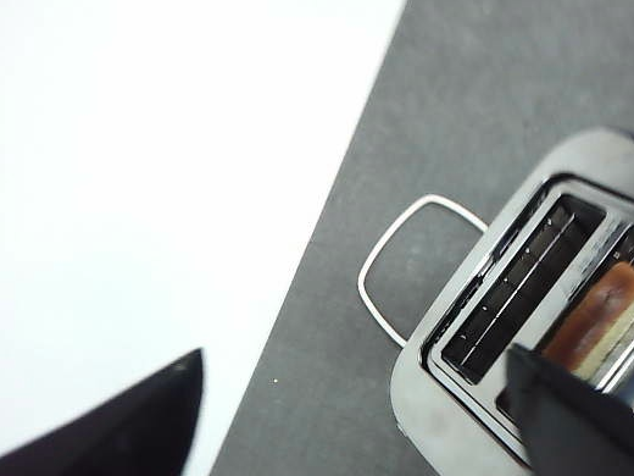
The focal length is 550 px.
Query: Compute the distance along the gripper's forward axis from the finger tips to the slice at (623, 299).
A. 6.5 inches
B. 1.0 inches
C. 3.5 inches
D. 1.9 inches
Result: A.
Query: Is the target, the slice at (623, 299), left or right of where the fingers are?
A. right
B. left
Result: A.
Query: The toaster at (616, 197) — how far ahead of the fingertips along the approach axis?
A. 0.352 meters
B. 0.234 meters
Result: B.
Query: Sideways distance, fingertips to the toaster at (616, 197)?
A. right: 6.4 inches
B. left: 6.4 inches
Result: A.
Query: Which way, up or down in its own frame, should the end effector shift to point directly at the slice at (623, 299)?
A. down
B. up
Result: A.
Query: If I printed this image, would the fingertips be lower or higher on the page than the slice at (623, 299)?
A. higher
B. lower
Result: B.
